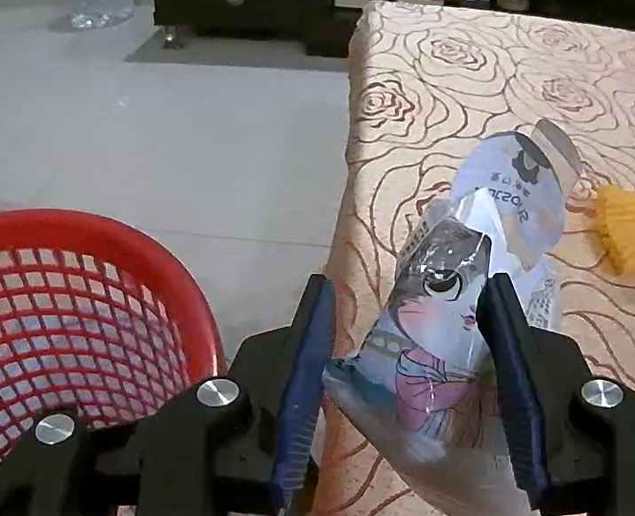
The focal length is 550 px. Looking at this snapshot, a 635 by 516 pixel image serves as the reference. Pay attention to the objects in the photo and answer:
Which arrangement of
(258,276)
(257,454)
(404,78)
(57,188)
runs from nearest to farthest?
(257,454)
(404,78)
(258,276)
(57,188)

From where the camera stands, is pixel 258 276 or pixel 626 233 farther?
pixel 258 276

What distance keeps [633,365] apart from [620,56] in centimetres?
44.1

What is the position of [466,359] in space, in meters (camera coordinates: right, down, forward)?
(0.031, 0.022, 0.113)

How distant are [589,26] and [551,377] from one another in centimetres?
66.0

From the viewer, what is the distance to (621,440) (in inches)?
2.56

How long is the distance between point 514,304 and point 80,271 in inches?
7.67

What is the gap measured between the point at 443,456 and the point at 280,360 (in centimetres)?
4.4

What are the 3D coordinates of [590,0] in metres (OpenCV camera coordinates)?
(0.682, -0.639, 1.143)

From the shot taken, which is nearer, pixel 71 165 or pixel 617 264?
pixel 617 264

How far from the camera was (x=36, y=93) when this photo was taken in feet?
4.269

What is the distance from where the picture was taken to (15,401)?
265mm

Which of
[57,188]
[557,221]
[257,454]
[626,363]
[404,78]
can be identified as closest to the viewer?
[257,454]

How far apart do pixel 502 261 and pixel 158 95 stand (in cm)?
128.5

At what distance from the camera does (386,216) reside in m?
0.319

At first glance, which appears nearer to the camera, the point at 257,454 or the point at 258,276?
the point at 257,454

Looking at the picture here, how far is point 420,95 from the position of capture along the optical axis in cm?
43.0

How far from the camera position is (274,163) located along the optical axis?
1.071 meters

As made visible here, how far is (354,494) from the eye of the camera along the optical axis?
0.199 m

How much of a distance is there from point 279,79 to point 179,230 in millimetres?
579

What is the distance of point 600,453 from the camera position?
68 millimetres

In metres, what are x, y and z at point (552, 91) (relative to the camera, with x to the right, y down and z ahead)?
(0.211, -0.147, 0.444)

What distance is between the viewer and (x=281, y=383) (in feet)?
0.297
